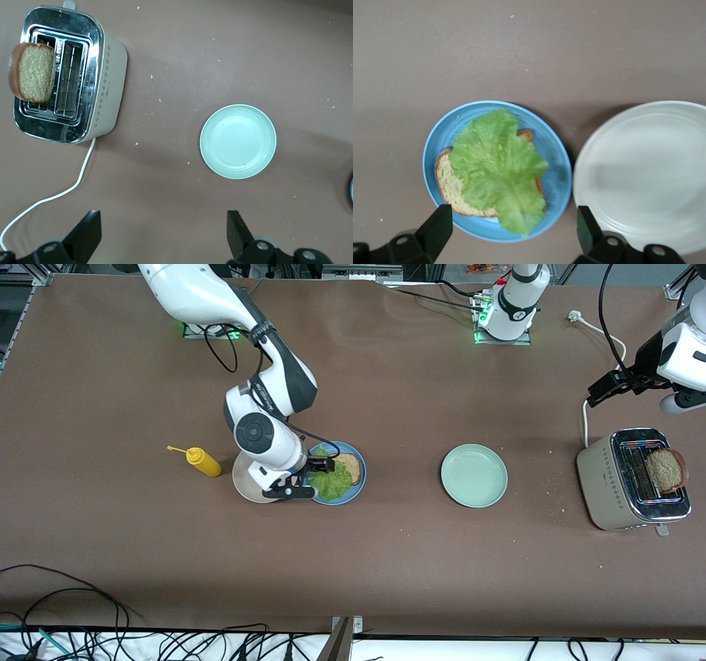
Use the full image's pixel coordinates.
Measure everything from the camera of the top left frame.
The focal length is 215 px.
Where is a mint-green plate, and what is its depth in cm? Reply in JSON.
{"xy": [238, 141], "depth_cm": 57.0}
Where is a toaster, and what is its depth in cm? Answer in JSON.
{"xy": [110, 83], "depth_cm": 46.0}
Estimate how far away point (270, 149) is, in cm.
56.0
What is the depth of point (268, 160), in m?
0.564
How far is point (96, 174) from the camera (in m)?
0.603
